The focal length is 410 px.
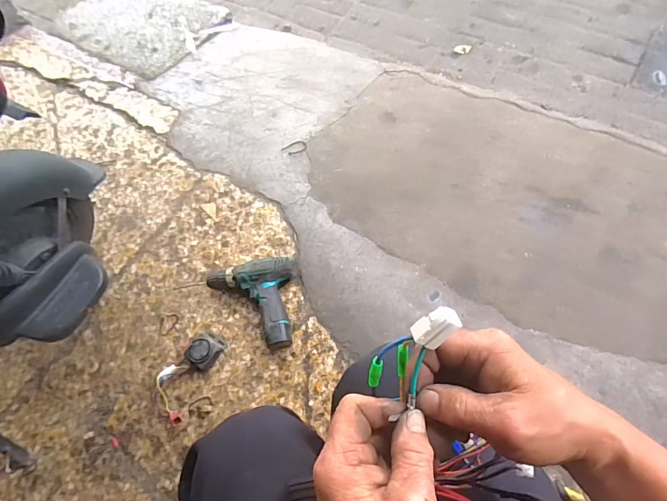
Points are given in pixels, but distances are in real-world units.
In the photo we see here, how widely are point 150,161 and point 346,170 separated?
0.51 m

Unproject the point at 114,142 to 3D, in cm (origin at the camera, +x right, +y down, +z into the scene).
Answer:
(-57.6, -28.7, 118.4)

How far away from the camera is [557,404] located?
0.23 m

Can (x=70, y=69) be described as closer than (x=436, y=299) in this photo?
No

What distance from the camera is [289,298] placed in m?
0.90

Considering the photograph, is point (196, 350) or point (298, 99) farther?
point (298, 99)

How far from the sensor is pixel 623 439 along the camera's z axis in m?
0.23

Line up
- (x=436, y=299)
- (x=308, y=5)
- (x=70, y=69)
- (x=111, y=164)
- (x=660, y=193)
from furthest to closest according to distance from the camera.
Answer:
1. (x=308, y=5)
2. (x=70, y=69)
3. (x=111, y=164)
4. (x=660, y=193)
5. (x=436, y=299)

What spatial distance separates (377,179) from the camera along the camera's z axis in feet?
3.35

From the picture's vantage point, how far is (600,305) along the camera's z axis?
78.6cm

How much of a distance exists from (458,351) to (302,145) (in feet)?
3.05

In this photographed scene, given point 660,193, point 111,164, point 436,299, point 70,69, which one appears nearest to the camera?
point 436,299

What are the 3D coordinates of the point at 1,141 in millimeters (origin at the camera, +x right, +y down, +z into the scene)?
(-890, -294, 1245)

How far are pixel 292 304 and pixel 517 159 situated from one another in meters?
0.68

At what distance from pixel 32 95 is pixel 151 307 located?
2.742ft

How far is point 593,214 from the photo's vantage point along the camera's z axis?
92.7 cm

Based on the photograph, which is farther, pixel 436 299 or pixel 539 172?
pixel 539 172

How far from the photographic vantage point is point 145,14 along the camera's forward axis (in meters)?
1.50

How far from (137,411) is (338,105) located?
909 millimetres

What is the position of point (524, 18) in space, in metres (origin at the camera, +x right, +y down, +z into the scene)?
(0.652, -0.789, 1.342)

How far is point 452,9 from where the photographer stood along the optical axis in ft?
4.57

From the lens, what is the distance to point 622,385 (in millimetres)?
694

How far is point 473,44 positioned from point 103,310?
1.30 meters
